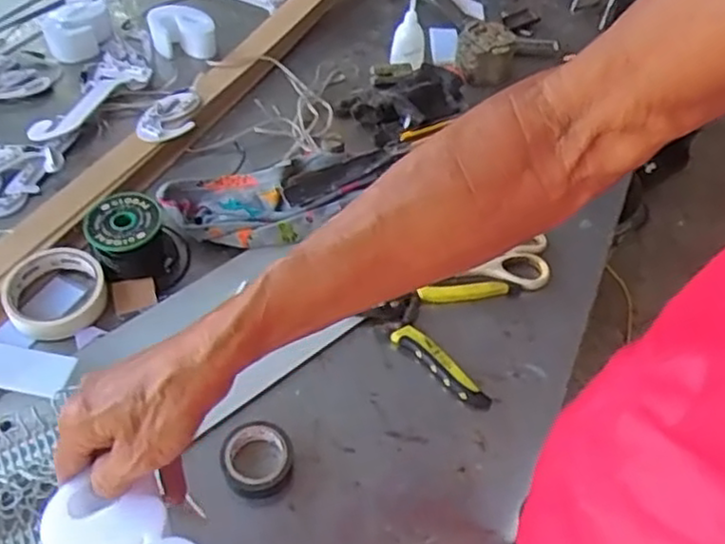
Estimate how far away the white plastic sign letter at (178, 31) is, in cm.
94.0
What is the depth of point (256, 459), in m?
0.547
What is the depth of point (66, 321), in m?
0.643
